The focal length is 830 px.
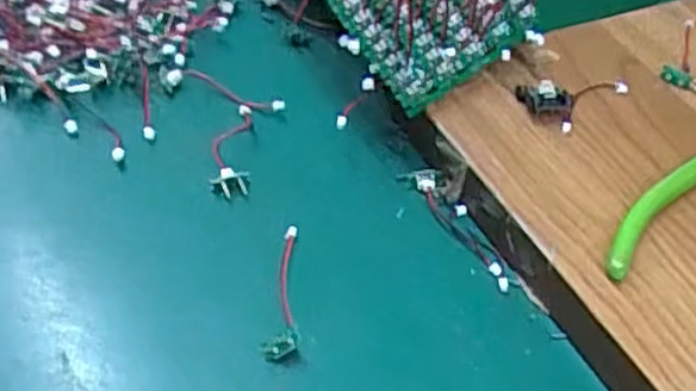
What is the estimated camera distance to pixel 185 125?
0.403 meters

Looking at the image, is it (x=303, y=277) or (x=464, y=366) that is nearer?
(x=464, y=366)

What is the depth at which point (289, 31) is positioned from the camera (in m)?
0.451

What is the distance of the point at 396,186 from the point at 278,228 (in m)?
0.057

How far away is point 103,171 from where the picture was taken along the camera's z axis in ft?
1.259

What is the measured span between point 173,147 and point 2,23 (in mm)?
103

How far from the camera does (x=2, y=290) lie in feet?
1.128

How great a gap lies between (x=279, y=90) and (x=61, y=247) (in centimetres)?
12.1

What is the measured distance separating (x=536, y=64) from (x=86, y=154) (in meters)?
0.210

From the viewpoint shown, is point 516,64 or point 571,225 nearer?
point 571,225

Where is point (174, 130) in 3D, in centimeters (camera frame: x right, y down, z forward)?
(-7.7, -3.0, 40.1)

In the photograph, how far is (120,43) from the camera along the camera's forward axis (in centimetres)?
42.3

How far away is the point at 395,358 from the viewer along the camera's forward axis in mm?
317

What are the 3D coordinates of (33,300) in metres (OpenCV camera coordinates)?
(-0.117, 0.040, 0.339)

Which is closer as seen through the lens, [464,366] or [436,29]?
[464,366]

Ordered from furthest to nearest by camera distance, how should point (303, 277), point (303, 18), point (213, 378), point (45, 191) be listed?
point (303, 18) → point (45, 191) → point (303, 277) → point (213, 378)

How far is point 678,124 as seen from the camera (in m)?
0.366

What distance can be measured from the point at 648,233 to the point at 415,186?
108 mm

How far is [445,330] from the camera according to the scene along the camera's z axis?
0.326 meters

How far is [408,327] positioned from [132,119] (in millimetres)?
167

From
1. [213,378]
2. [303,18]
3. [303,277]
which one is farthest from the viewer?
[303,18]

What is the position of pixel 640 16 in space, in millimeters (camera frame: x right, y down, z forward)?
(158, -97, 431)

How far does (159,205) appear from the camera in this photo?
14.78 inches
